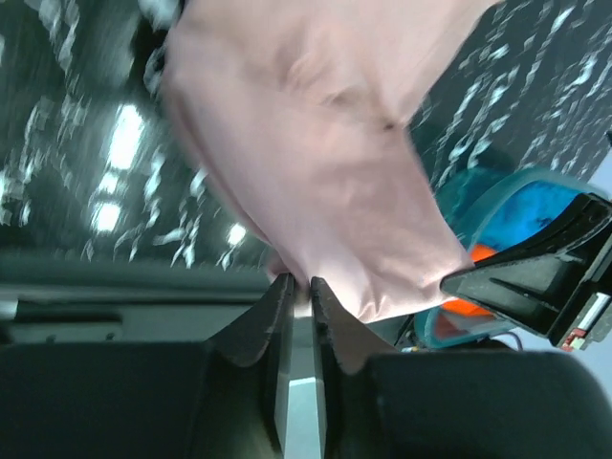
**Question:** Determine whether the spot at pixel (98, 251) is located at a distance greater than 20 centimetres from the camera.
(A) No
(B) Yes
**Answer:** (B)

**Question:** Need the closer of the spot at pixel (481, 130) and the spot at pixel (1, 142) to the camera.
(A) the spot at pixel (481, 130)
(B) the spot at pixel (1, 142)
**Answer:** (B)

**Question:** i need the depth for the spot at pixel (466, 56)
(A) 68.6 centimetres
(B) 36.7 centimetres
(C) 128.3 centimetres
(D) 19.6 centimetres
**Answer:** (B)

